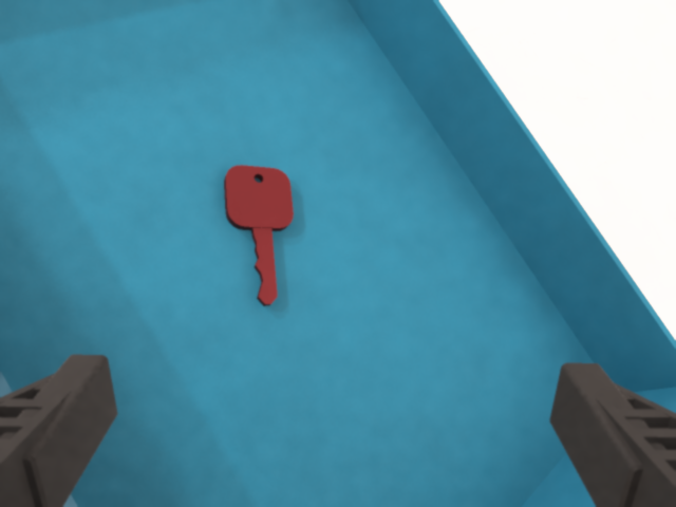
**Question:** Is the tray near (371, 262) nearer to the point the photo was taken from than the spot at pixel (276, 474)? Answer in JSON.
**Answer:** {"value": false}

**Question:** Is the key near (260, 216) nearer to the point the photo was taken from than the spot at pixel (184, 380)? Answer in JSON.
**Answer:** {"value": false}

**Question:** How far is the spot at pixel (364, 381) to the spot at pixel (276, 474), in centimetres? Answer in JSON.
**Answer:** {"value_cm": 4.9}

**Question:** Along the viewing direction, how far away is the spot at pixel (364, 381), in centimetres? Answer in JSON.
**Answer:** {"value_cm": 20.7}

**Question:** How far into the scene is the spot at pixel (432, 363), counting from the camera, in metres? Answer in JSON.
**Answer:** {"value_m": 0.223}

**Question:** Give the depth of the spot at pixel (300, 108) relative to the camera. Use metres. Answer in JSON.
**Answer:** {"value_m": 0.241}

